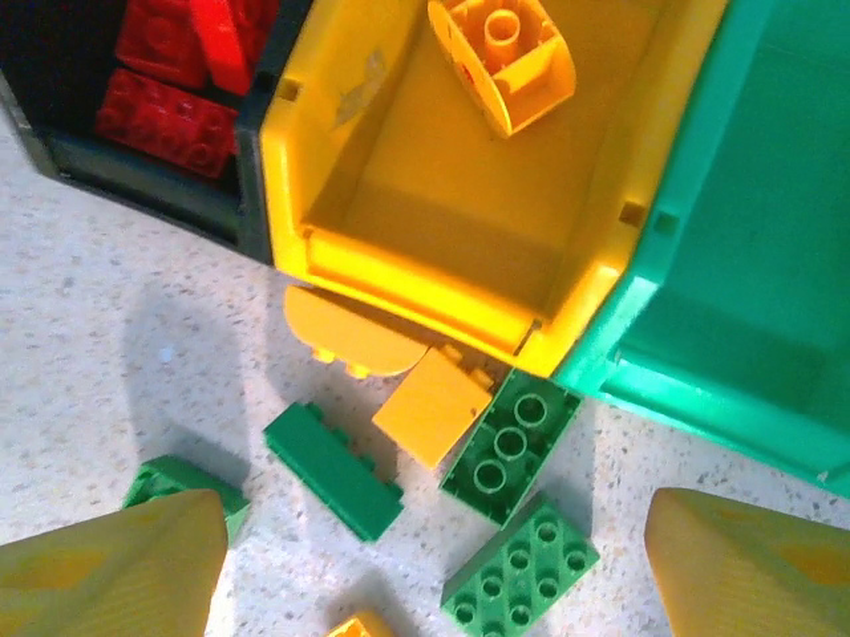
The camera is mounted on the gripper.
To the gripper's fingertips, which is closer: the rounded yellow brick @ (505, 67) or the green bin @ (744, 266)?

The rounded yellow brick

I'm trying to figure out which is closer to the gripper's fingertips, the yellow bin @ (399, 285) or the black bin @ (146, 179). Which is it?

The yellow bin

